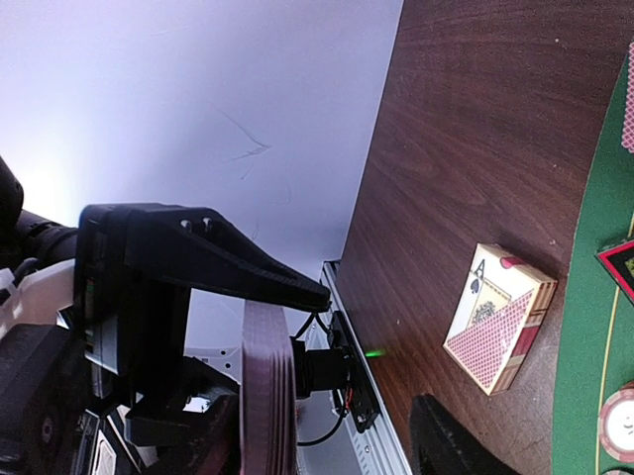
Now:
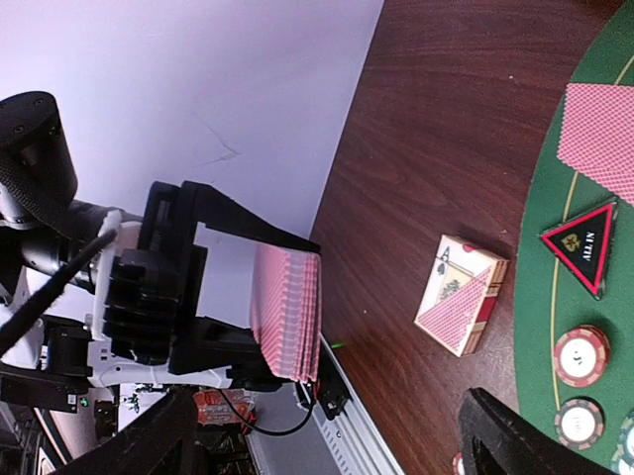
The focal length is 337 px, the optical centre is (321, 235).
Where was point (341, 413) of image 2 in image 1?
[371, 427]
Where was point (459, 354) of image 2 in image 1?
[489, 391]
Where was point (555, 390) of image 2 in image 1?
[596, 455]
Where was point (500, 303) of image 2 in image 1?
[543, 333]
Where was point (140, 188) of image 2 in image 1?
[168, 188]
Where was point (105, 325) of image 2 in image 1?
moved
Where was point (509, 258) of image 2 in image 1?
[557, 278]
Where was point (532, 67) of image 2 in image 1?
[582, 26]
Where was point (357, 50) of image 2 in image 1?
[387, 27]
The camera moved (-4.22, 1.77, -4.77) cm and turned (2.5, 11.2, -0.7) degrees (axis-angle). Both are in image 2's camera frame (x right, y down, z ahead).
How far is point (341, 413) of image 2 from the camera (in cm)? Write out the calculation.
Match in image 1: (371, 427)
Lens distortion: too large to triangulate
Depth ~ 44.0 cm
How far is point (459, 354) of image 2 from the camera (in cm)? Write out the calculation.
Match in image 1: (489, 391)
Lens distortion: too large to triangulate
Depth ~ 25.8 cm
